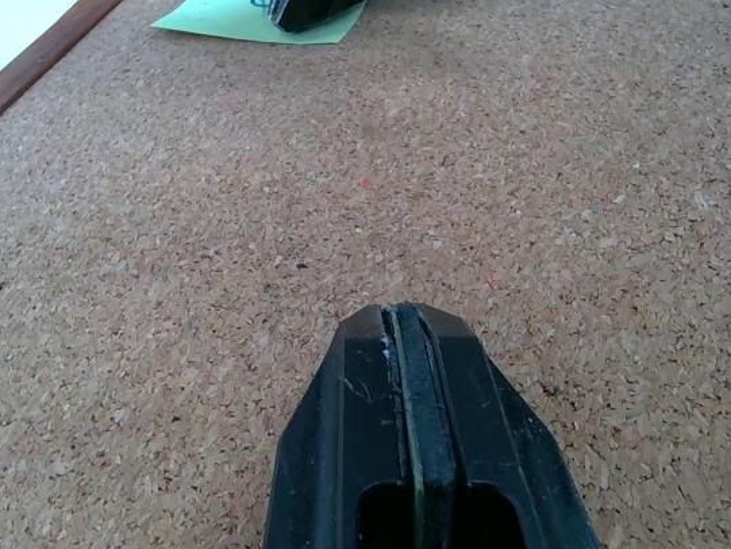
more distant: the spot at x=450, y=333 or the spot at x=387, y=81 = spot at x=387, y=81
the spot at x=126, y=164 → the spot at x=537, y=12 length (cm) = 14
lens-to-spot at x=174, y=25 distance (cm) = 20
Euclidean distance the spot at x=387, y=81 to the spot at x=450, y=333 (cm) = 10
